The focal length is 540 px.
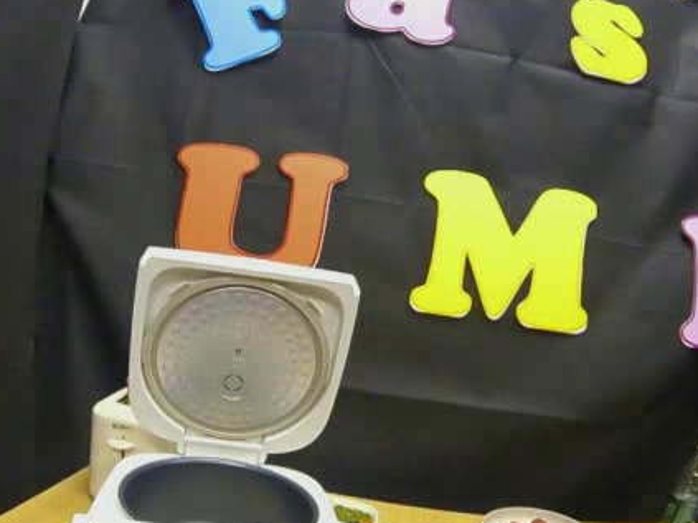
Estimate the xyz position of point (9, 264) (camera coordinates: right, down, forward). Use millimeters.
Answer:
(-637, -4, 845)

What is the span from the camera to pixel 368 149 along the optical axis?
3.277 feet

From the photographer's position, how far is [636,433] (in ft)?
2.914

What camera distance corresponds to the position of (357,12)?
1.027 meters

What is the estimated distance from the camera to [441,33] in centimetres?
102.3

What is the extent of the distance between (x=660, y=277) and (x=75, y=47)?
1.379 m

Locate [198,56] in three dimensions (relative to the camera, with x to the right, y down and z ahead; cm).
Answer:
(-30.0, -50.7, 102.1)

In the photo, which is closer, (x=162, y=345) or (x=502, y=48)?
(x=162, y=345)

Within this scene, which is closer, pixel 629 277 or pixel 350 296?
pixel 350 296

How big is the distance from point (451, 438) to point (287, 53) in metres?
0.918

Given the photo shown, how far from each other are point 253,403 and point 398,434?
45.4 centimetres

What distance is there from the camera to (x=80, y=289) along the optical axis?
37.23 inches

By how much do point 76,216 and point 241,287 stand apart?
63.8 centimetres

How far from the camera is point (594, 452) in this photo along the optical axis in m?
0.888

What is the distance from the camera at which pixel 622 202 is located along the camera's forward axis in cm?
96.6

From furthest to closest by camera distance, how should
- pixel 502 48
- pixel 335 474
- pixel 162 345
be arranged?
pixel 502 48, pixel 335 474, pixel 162 345

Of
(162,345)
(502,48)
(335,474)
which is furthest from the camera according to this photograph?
(502,48)

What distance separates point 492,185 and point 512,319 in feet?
0.941

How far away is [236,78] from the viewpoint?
102.6cm

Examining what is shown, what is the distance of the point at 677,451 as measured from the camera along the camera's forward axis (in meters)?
0.881

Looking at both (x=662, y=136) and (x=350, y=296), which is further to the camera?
(x=662, y=136)

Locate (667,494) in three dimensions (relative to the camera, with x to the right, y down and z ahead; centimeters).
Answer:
(71.4, 52.4, 87.0)

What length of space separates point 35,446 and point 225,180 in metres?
0.750
